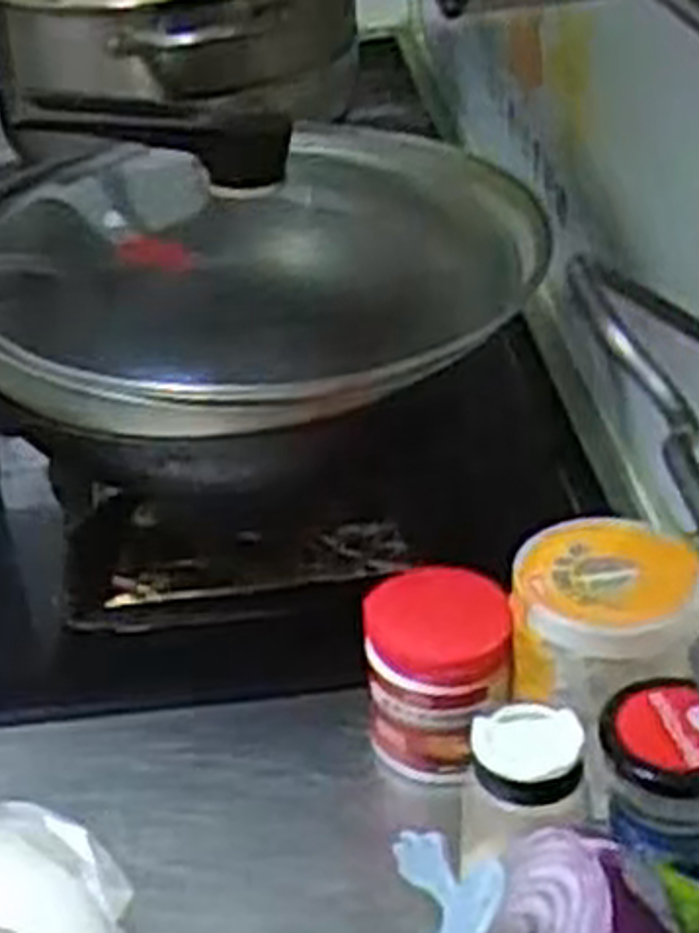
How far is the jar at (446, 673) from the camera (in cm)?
75.7
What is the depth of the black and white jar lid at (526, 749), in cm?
65.0
